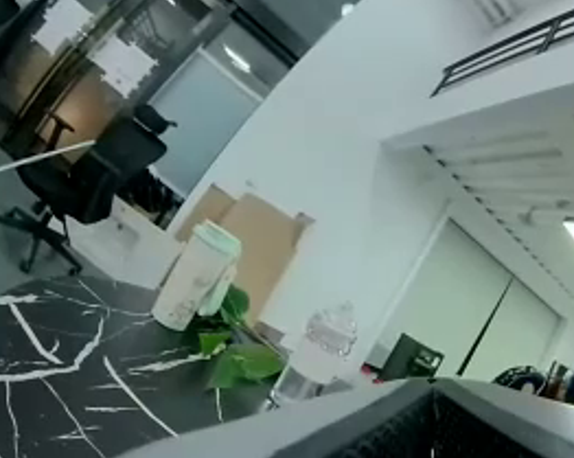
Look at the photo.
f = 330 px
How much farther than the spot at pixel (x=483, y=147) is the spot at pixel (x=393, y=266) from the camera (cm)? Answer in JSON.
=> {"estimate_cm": 87}
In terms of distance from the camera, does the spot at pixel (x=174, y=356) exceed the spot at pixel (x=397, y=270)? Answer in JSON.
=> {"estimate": false}
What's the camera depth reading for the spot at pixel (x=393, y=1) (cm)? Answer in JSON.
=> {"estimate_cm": 335}
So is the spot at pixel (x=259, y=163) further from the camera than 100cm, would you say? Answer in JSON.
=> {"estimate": true}
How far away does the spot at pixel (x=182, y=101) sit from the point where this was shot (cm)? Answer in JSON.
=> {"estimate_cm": 345}
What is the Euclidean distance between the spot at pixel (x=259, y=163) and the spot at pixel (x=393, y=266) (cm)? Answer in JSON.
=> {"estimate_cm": 180}
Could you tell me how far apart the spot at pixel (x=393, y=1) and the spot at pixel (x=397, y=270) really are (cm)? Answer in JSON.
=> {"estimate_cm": 323}
